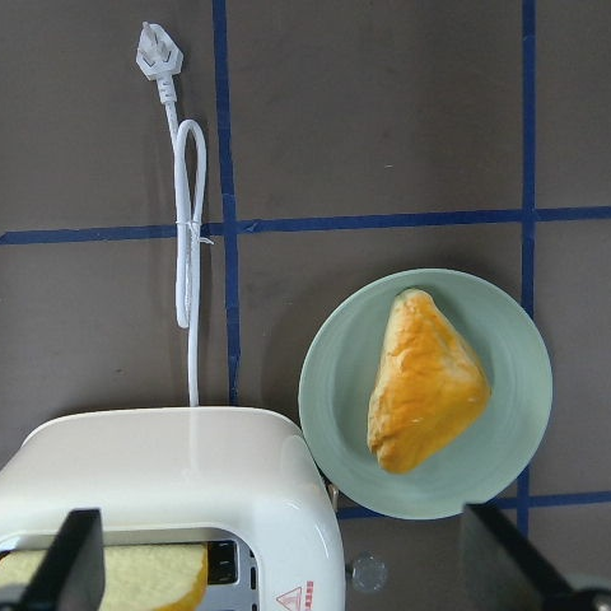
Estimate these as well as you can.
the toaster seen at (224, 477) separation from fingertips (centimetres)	18.6
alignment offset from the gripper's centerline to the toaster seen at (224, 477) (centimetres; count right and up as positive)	(-1.8, -5.8)
